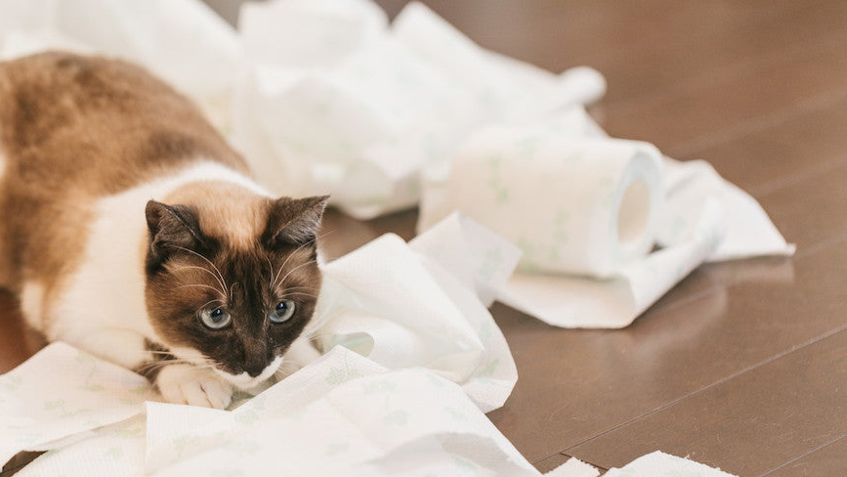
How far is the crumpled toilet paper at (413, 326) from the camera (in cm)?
138.1
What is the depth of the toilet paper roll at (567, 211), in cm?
150.9
